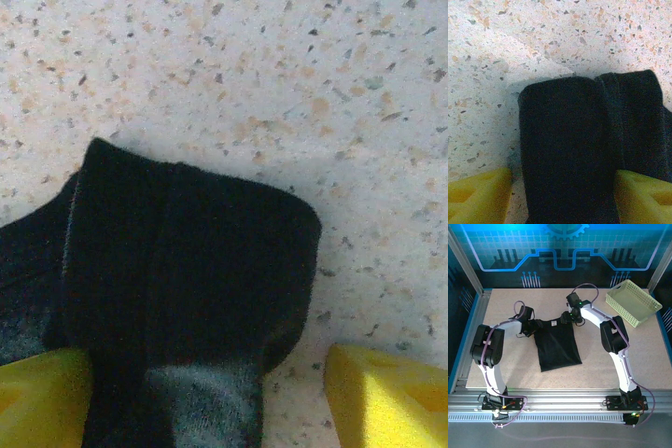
Operator: How far away does the spot at pixel x=141, y=54 sit from the point where this was shot?
Robot: About 97 millimeters.
Operator: the depth at the spot at pixel x=429, y=72?
Robot: It's roughly 85 millimeters from the lens.
Operator: Distance, the spot at pixel x=91, y=167 to the spot at pixel x=307, y=215?
Robot: ~51 millimeters
Operator: Estimate how far from the lens the spot at pixel x=91, y=167 is.
Robot: Estimated at 86 millimeters.
